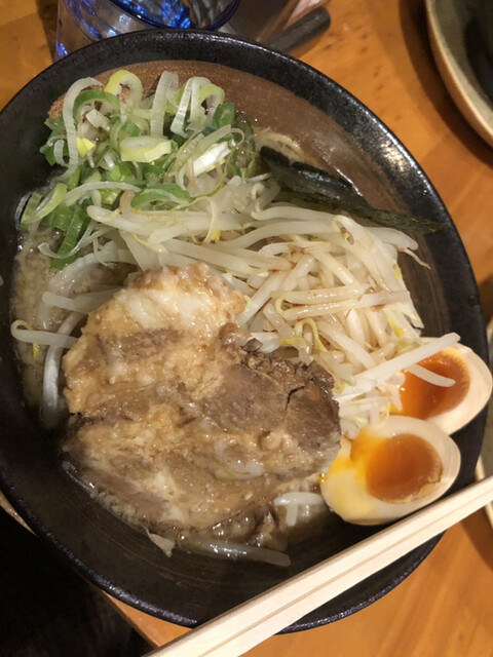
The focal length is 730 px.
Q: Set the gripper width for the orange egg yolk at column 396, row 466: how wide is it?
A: Approx. 2.9 centimetres.
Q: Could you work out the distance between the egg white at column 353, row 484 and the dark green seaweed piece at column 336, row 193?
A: Approx. 11.7 centimetres.
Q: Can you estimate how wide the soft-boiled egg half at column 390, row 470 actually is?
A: Approx. 3.8 centimetres.
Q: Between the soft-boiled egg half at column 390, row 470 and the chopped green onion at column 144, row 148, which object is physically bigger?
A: The soft-boiled egg half.
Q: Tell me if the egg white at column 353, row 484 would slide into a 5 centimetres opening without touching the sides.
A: Yes.
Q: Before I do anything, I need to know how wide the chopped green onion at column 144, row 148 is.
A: Approx. 0.9 centimetres.
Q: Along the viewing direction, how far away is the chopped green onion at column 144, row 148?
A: Approx. 26.6 centimetres.
